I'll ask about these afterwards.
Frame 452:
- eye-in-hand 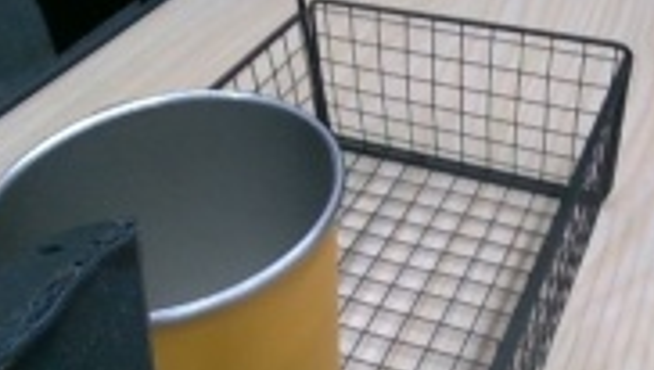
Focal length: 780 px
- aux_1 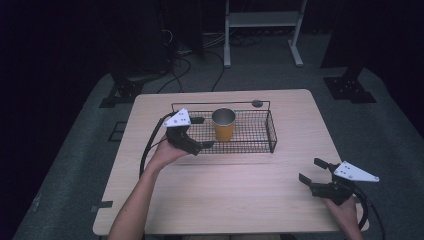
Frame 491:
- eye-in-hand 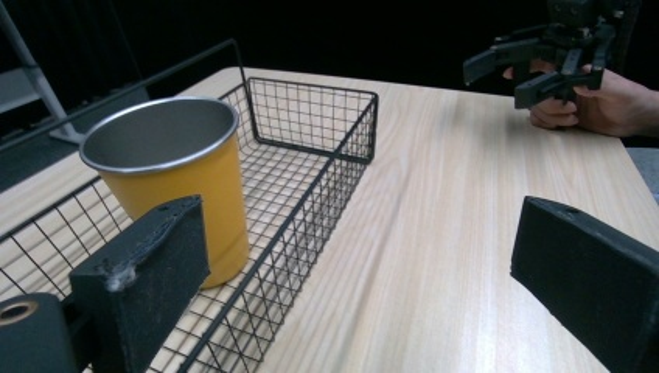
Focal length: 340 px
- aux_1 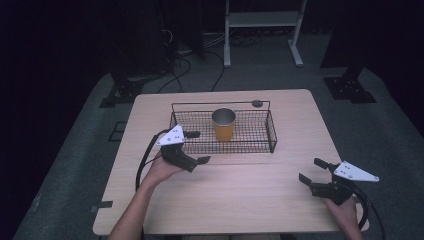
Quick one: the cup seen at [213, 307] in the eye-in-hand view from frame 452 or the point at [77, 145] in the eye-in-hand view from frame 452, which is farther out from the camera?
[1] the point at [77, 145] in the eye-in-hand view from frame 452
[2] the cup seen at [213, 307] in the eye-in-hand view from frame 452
[1] the point at [77, 145] in the eye-in-hand view from frame 452

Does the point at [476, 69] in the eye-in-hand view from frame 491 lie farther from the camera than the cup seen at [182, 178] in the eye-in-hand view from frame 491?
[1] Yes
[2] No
[1] Yes

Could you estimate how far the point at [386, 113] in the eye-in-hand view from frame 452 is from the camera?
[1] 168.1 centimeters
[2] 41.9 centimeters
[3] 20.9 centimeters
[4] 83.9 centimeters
[2] 41.9 centimeters

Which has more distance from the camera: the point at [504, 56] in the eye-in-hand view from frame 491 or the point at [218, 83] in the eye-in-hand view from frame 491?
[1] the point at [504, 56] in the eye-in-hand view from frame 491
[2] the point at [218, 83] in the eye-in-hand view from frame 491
[2] the point at [218, 83] in the eye-in-hand view from frame 491

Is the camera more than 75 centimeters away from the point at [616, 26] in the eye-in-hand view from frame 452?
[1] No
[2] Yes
[1] No

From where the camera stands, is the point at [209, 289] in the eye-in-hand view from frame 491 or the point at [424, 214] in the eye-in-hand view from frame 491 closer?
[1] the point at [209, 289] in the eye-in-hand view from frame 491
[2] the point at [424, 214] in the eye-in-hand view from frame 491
[1] the point at [209, 289] in the eye-in-hand view from frame 491

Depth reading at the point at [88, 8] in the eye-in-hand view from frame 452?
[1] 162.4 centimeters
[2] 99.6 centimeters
[1] 162.4 centimeters

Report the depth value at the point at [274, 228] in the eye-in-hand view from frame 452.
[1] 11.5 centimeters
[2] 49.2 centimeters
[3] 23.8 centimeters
[3] 23.8 centimeters

